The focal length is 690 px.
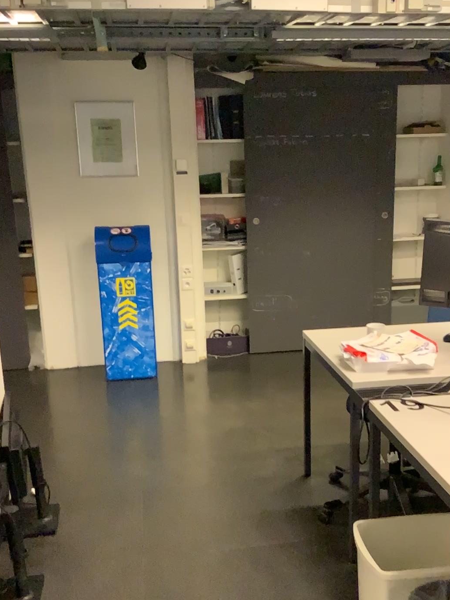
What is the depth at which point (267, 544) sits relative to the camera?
9.07ft

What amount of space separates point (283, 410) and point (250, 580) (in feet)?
6.01

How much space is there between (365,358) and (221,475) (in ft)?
3.72

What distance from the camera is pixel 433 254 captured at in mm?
2780

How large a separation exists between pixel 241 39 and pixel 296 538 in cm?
232

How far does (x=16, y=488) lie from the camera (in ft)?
8.86

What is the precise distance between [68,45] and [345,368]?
2244mm

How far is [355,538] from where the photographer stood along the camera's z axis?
2352 millimetres

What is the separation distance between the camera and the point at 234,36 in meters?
3.34

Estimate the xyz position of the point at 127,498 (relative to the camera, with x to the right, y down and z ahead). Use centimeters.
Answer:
(-45, 92, 320)

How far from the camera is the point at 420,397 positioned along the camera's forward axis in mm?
2337

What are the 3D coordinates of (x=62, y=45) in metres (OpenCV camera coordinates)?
(-0.83, -1.29, 3.61)

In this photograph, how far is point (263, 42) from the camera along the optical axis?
3.52m

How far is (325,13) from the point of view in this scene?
123 inches

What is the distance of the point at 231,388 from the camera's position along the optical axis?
482cm

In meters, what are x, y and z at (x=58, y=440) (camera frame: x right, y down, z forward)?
(-0.94, 0.80, 3.95)
